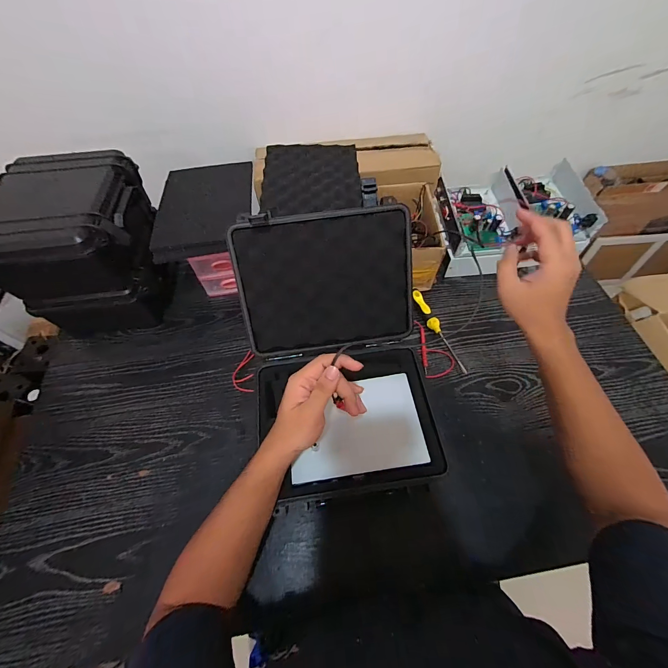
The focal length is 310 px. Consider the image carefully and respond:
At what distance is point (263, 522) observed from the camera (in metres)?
0.40

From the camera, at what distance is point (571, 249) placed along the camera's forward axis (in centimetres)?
36.1

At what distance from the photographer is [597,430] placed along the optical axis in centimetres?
37.6

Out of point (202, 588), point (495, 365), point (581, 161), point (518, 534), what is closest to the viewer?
point (202, 588)

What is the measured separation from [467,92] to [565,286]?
3.711ft

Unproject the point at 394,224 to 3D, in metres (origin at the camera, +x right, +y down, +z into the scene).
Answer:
(0.094, -0.169, 0.481)

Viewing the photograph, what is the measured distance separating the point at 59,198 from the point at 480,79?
4.320 feet

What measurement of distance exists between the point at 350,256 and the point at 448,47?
115.5cm

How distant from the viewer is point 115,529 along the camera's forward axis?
0.49 m

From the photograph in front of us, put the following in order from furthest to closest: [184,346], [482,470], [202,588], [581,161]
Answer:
[581,161] → [184,346] → [482,470] → [202,588]

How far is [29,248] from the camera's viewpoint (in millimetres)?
511

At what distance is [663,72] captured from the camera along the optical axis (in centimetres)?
112.8

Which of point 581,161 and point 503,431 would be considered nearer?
point 503,431

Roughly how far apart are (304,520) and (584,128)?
189.0 centimetres

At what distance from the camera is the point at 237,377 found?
610 millimetres

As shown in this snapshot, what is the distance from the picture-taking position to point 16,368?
0.88m

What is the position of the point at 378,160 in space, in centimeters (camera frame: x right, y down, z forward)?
(13.0, -50.7, 90.9)

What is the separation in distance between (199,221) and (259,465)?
0.49 m

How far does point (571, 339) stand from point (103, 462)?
2.426ft

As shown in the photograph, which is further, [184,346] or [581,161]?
[581,161]

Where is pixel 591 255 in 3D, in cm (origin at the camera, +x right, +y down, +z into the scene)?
(122.5, -37.5, 148.1)

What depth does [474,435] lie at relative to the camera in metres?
0.55

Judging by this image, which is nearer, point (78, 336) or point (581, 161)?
point (78, 336)
